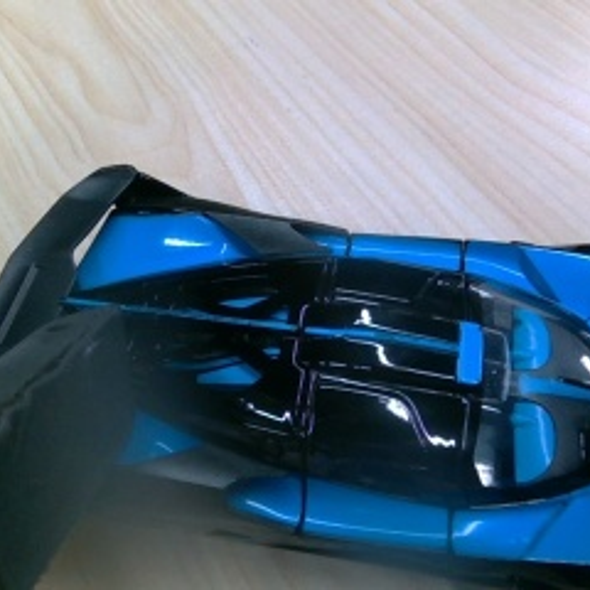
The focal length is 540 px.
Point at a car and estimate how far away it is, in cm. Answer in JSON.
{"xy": [409, 374], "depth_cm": 8.9}
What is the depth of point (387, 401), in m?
0.088
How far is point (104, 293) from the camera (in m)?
0.108
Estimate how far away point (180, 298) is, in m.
0.104
